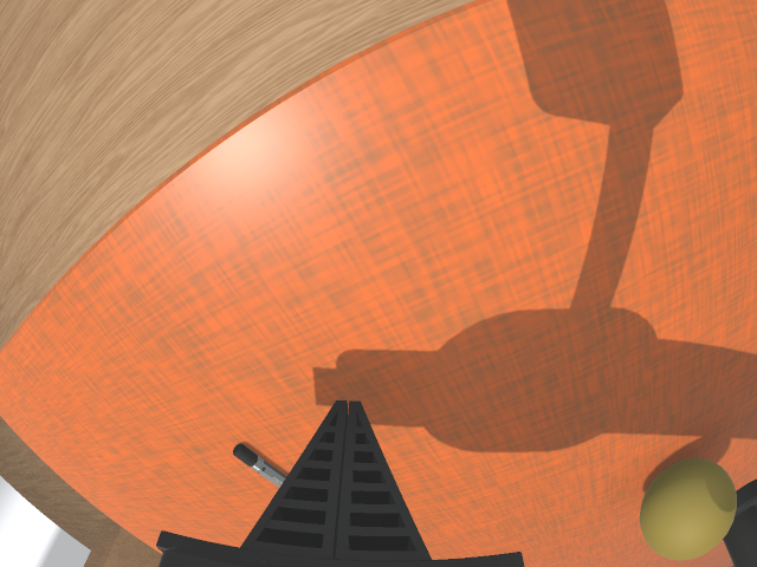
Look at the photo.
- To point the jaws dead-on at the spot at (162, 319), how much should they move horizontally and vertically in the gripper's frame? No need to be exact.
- left by 0.08 metres / up by 0.03 metres
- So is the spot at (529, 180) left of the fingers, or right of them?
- right
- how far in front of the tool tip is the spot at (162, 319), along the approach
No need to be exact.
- 0.02 metres
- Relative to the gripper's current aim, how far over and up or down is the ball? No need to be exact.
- right by 0.18 metres / down by 0.06 metres
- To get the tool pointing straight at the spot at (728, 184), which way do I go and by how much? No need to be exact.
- right by 0.14 metres / up by 0.09 metres
